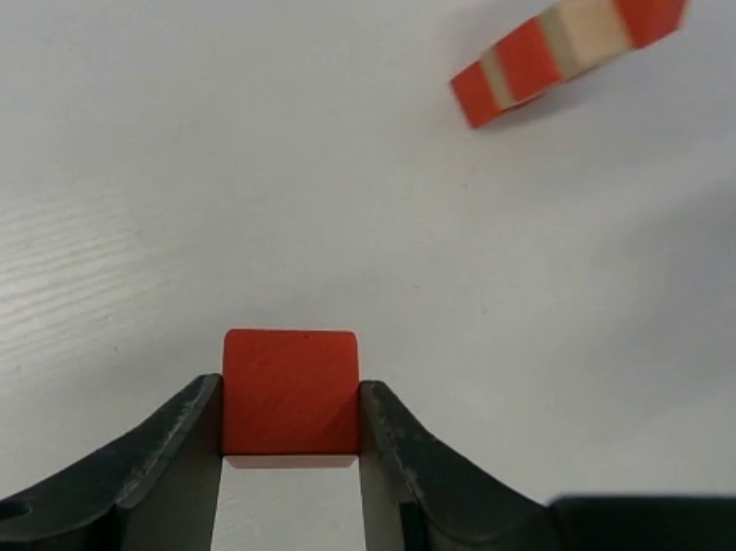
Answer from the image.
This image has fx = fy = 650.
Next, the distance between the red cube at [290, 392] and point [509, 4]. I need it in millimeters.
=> 317 mm
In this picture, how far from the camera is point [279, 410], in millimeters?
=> The camera is 132 mm from point [279, 410].
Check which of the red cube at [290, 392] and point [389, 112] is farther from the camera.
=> point [389, 112]
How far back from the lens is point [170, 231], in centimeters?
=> Looks like 29.3 cm.
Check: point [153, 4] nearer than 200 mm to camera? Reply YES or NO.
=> NO
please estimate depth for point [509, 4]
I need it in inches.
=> 14.9 in.
